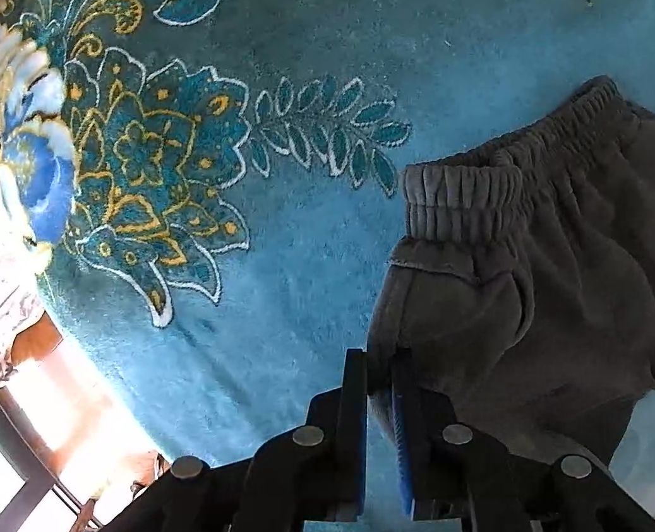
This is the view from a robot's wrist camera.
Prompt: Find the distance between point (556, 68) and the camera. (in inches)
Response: Somewhere near 6.9in.

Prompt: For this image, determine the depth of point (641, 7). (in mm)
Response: It's roughly 153mm from the lens.

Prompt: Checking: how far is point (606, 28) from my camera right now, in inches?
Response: I'd estimate 6.3in.

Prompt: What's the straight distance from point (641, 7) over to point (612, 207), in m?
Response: I'd say 0.164m.

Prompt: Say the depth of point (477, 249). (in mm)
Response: That's 120mm.

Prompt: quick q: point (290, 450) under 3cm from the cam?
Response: Nope

